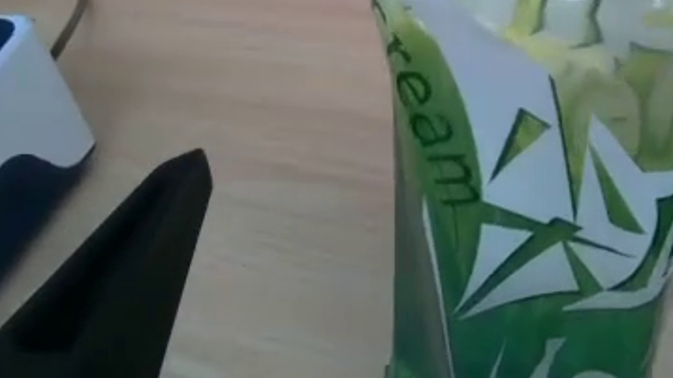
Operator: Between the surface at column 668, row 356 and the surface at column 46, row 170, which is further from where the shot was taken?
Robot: surface at column 46, row 170
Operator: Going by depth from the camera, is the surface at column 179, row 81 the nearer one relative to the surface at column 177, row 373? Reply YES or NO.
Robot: NO.
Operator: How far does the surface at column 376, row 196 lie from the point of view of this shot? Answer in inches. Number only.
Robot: 10.1
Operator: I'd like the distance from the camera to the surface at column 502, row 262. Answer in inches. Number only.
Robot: 3.4
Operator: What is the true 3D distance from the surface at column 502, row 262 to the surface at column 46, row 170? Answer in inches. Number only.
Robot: 8.8
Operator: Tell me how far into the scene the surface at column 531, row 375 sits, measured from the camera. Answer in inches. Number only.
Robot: 3.9
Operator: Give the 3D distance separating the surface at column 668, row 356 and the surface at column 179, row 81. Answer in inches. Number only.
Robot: 10.6
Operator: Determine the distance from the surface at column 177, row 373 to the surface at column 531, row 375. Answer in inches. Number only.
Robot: 5.3
